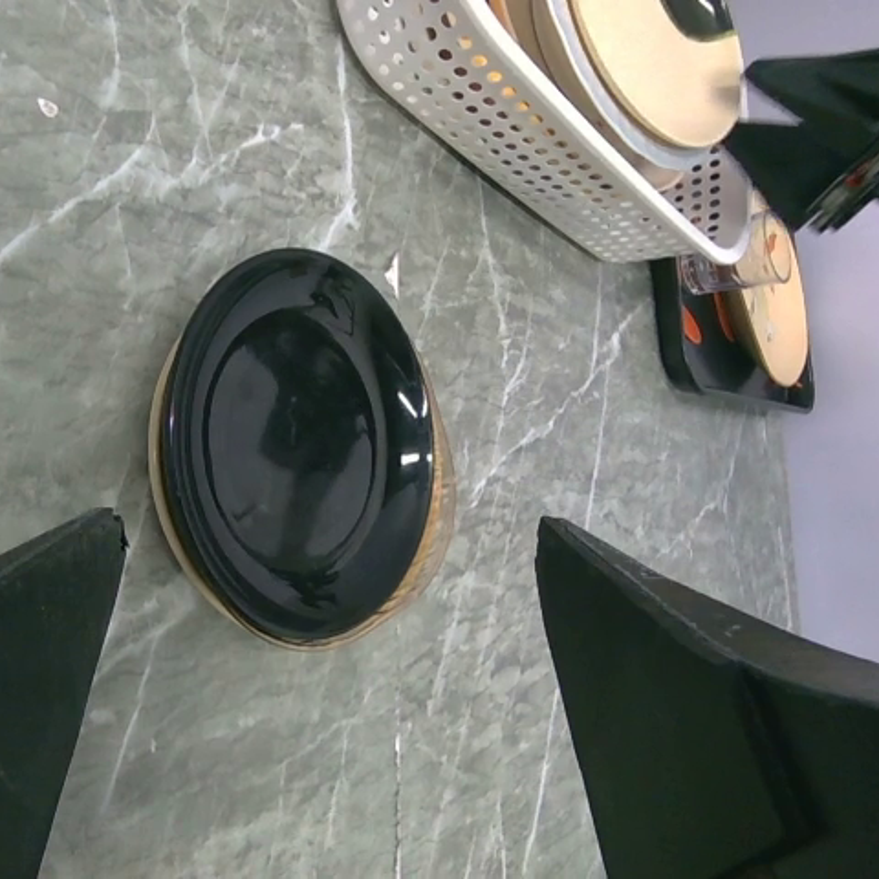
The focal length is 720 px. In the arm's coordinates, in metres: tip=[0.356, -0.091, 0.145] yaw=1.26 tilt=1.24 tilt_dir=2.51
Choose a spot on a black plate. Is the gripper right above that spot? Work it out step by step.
Black plate: at (295, 438)
Going straight down, the gripper lands at: (78, 559)
Gap right in the picture ≈ 0.076 m
Gap up in the picture ≈ 0.053 m
Picture right, in the arm's axes = (cos(yaw), sin(yaw)) = (cos(1.26), sin(1.26)) = (0.306, 0.952)
Picture up, in the arm's axes = (-sin(yaw), cos(yaw)) = (-0.952, 0.306)
Move = gap right * picture right + gap up * picture up = 0.076 * (0.306, 0.952) + 0.053 * (-0.952, 0.306) = (-0.027, 0.089) m
New position = tip + move = (0.356, -0.091) + (-0.027, 0.089) = (0.329, -0.002) m
Length of the move = sqrt((-0.027)^2 + 0.089^2) = 0.093 m
Lined up (within 0.02 m)? 0.093 >= 0.02, so no
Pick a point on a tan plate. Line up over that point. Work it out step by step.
Tan plate: at (678, 83)
Going straight down, the gripper lands at: (78, 559)
Gap right in the picture ≈ 0.277 m
Gap up in the picture ≈ 0.285 m
Picture right, in the arm's axes = (cos(yaw), sin(yaw)) = (cos(1.26), sin(1.26)) = (0.306, 0.952)
Picture up, in the arm's axes = (-sin(yaw), cos(yaw)) = (-0.952, 0.306)
Move = gap right * picture right + gap up * picture up = 0.277 * (0.306, 0.952) + 0.285 * (-0.952, 0.306) = (-0.187, 0.351) m
New position = tip + move = (0.356, -0.091) + (-0.187, 0.351) = (0.169, 0.260) m
Length of the move = sqrt((-0.187)^2 + 0.351^2) = 0.398 m
Lined up to begin with (within 0.02 m)? 0.398 >= 0.02, so no
